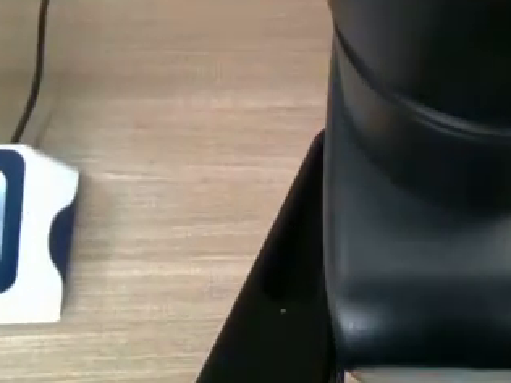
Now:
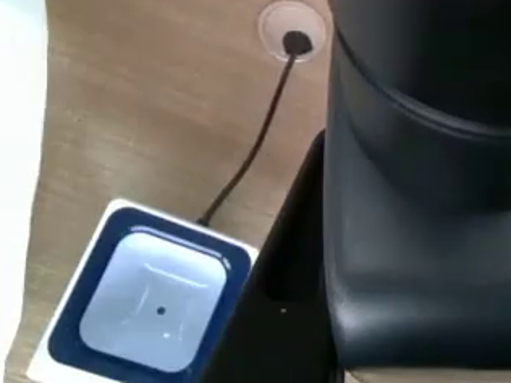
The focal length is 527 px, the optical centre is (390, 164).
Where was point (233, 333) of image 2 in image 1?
on the gripper
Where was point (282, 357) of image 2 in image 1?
on the gripper
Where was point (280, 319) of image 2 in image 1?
on the gripper
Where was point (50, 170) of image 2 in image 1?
out of view
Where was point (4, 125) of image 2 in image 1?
out of view
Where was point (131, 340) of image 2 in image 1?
out of view
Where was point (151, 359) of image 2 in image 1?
out of view
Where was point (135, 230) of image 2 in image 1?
out of view
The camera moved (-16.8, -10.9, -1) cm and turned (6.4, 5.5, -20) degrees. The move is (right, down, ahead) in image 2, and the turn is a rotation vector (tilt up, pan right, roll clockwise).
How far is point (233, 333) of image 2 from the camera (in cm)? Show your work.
In image 1: it moves with the camera, so can't triangulate
Depth ≈ 7.7 cm
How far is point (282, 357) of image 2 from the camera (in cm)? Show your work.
In image 1: it moves with the camera, so can't triangulate
Depth ≈ 7.4 cm
